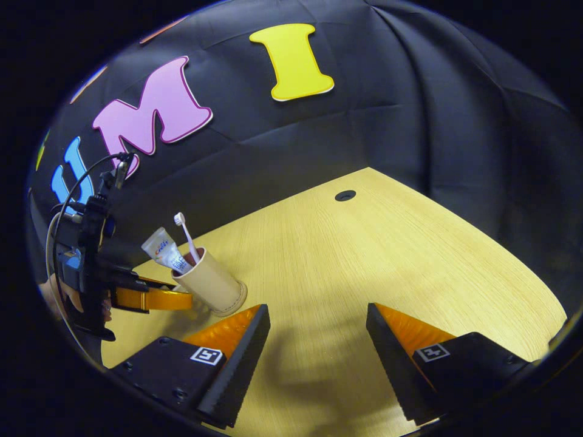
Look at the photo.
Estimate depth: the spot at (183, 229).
About 0.583 m from the camera.
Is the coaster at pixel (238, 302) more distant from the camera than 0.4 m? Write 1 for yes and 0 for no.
0
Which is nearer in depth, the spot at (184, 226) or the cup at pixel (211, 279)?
The cup at pixel (211, 279), I think.
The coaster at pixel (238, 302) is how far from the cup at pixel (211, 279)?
That's roughly 0.060 m.
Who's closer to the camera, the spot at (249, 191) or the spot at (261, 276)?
The spot at (261, 276) is in front.
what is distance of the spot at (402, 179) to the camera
About 0.545 m from the camera.
